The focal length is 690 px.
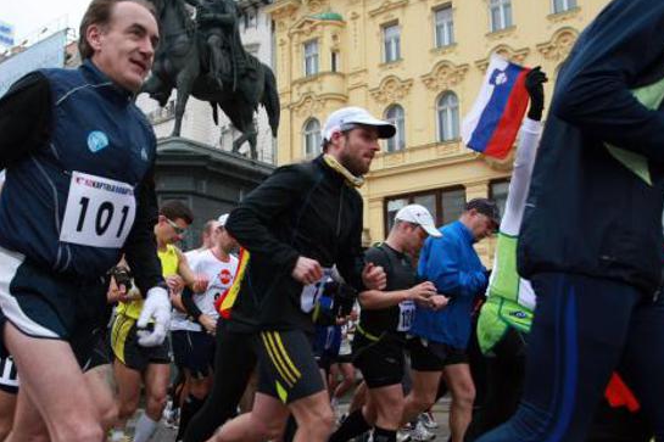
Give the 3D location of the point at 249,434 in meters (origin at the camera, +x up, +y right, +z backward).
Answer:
(-1.09, -0.42, -3.43)

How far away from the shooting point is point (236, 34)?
12.0 meters

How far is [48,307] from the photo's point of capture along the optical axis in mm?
2087

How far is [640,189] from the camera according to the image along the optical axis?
7.06 feet

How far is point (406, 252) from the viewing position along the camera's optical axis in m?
5.04

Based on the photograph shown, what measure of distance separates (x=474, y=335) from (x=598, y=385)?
3474 mm

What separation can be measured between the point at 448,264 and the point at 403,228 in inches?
17.7

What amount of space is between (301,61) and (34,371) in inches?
1250

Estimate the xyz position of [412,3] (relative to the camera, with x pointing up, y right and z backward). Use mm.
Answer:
(9151, 3267, -30826)

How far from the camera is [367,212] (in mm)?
30311

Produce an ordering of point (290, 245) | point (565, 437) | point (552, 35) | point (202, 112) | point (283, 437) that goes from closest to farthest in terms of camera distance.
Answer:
point (565, 437), point (290, 245), point (283, 437), point (552, 35), point (202, 112)

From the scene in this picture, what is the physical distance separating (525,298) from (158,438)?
4.78 meters

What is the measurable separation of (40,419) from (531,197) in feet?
5.76

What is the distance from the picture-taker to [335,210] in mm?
3460

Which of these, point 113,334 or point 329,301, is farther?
point 113,334

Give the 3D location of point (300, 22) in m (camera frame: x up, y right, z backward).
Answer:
(9.07, -1.55, -32.72)

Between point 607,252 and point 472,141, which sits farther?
point 472,141

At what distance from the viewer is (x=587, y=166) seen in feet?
7.12

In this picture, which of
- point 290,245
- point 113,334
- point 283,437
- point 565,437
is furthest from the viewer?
point 113,334

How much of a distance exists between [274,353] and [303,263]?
1.50 feet

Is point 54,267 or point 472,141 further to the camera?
point 472,141

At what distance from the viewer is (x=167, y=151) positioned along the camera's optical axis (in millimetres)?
9609

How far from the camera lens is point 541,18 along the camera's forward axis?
28152mm
